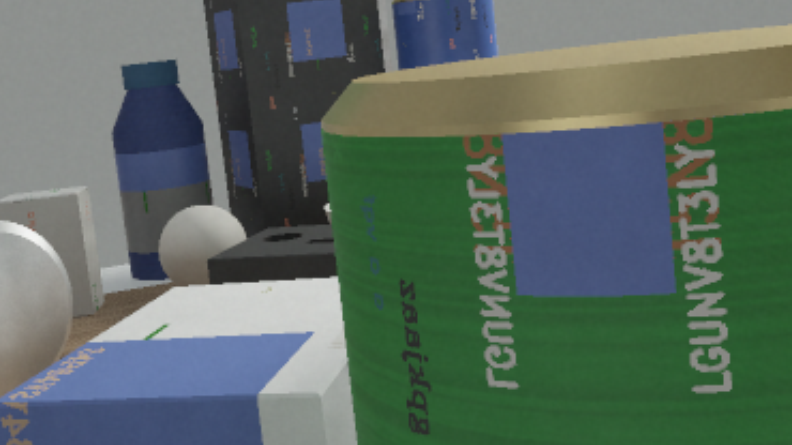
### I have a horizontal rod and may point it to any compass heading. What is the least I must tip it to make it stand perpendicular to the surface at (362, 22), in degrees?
0

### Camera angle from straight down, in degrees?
81

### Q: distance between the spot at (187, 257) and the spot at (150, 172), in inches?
3.4

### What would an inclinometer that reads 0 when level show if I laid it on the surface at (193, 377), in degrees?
0

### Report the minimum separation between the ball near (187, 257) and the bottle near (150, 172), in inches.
1.5

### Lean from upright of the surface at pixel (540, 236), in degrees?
0

